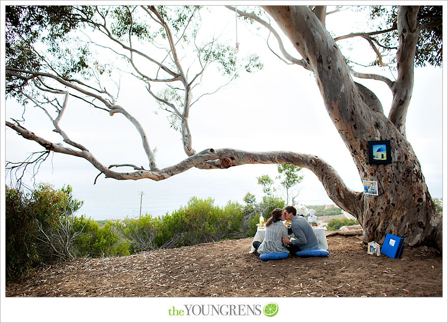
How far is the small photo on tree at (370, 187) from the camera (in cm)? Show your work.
Edges: (363, 187), (377, 187)
Physical span ≈ 16.0 cm
Span in pixels = 377 − 363 = 14 px
Focal length ≈ 310 px
Distance from the camera = focal length × physical span / span in pixels = 310 × 16.0 / 14 = 354.3 cm
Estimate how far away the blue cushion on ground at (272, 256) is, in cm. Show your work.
Edges: (259, 257), (288, 255)
Physical span ≈ 33.3 cm
Span in pixels = √((288 − 259)² + (257 − 255)²) = 29 px
Distance from the camera = focal length × physical span / span in pixels = 310 × 33.3 / 29 = 356.0 cm
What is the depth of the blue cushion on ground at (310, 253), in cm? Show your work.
Edges: (295, 253), (329, 253)
Physical span ≈ 38.2 cm
Span in pixels = 329 − 295 = 34 px
Distance from the camera = focal length × physical span / span in pixels = 310 × 38.2 / 34 = 348.3 cm
